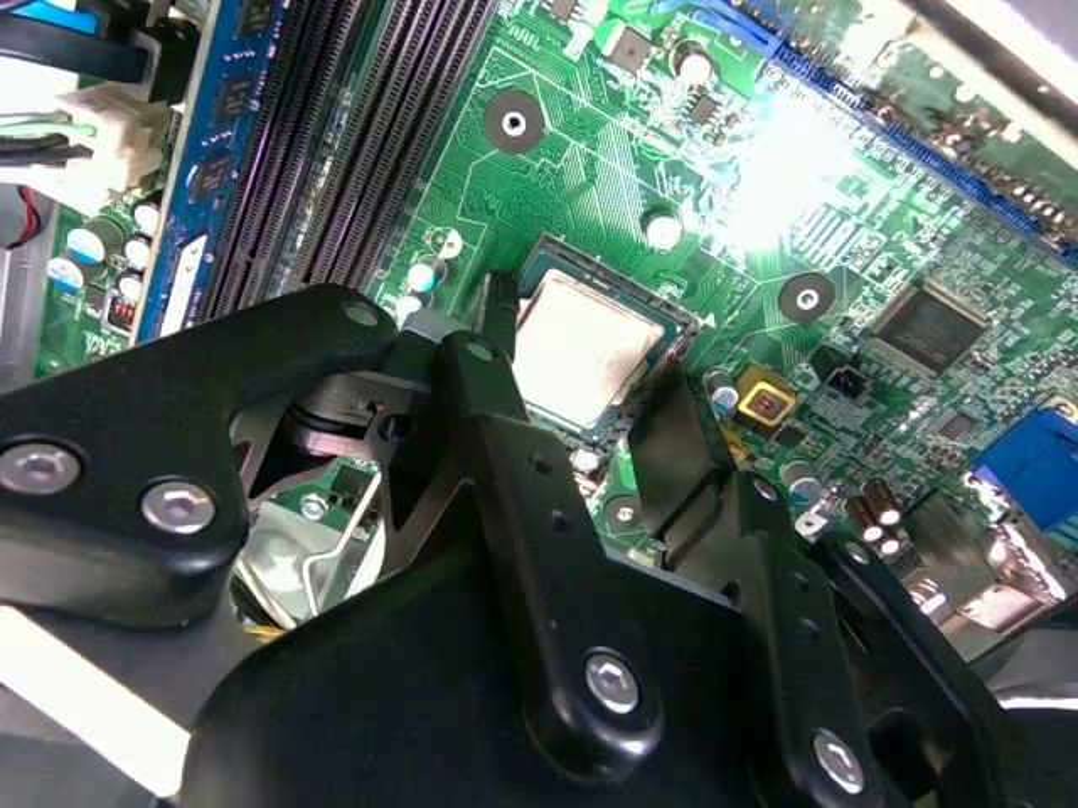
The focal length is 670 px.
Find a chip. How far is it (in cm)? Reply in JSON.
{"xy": [927, 329], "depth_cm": 15.3}
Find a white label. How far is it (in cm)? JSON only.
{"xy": [189, 261], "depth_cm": 13.0}
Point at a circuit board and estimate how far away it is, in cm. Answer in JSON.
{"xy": [784, 189], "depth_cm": 13.9}
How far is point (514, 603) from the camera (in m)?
0.070
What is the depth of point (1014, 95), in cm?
6.3
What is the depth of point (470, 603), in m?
0.071
